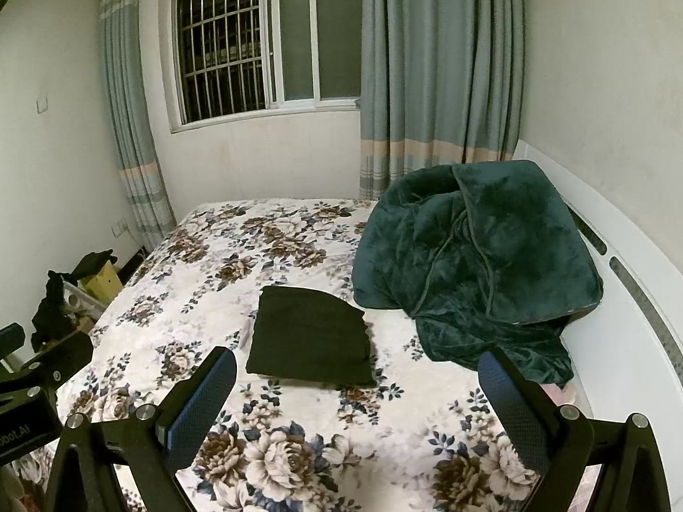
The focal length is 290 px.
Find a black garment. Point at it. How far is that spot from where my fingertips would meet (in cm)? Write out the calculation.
Where the fingertips would meet: at (358, 342), depth ≈ 12.9 cm
Black garment: at (310, 335), depth ≈ 75.1 cm
Forward = object depth − fingertip depth = 75.1 − 12.9 = 62.2 cm
Right of the fingertips ≈ -12.2 cm
Down from the fingertips ≈ 15.9 cm
Distance = √(forward² + right² + down²) = √(62.2² + (-12.2)² + 15.9²) = 65.3 cm
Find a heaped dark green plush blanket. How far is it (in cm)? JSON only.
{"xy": [478, 250], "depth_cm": 88.2}
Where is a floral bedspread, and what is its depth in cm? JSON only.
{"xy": [407, 466], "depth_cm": 56.9}
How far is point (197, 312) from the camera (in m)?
0.932
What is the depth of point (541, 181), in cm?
87.7
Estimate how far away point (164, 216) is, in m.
1.784
